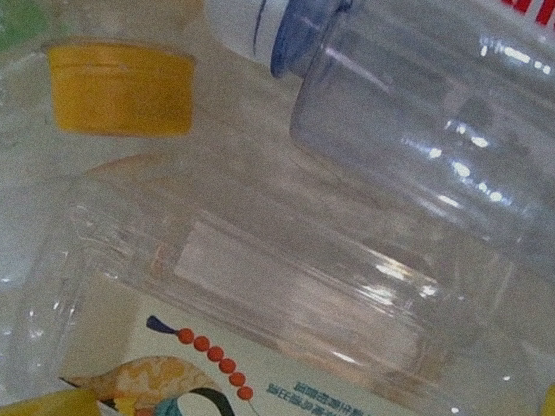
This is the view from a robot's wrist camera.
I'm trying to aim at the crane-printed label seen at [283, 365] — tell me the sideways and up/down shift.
Left 0.3 inches / up 0.6 inches
